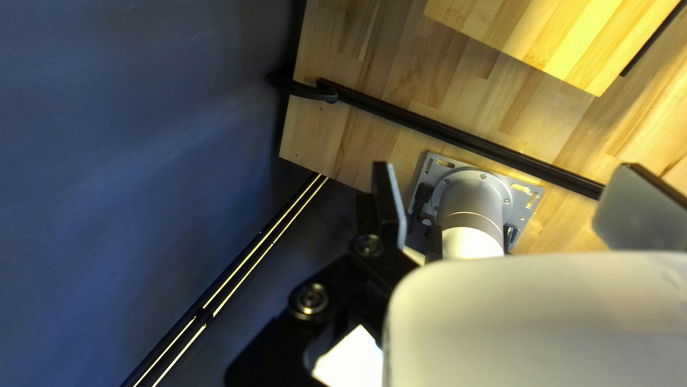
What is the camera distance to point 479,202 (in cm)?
51.0

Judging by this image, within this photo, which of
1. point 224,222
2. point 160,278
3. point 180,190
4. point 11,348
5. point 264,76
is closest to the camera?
point 11,348

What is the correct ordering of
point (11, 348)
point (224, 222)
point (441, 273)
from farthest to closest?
point (224, 222)
point (11, 348)
point (441, 273)

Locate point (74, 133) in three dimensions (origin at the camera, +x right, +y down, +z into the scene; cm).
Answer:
(-22.6, -4.3, 32.2)

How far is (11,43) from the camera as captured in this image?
252 mm

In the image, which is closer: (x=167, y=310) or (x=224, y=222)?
(x=167, y=310)

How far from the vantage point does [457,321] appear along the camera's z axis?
0.066 meters

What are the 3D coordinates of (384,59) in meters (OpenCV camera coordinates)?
(0.069, -0.188, 0.568)

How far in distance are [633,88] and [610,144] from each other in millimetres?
78

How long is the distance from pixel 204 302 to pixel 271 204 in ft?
0.844

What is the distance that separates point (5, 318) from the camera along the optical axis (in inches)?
12.90

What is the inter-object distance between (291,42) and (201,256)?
1.277 feet

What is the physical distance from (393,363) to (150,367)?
0.632 metres

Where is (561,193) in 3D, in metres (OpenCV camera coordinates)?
(0.337, 0.014, 0.569)

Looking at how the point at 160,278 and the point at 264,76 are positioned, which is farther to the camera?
the point at 264,76

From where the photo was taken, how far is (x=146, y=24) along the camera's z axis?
349mm

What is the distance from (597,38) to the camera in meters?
0.342

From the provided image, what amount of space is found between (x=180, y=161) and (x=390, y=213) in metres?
0.428

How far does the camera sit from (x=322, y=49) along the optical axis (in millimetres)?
595

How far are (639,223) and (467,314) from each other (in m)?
0.099

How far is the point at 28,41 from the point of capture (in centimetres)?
26.1

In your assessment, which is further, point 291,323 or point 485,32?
point 485,32

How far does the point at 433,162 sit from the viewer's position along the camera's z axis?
0.617 m
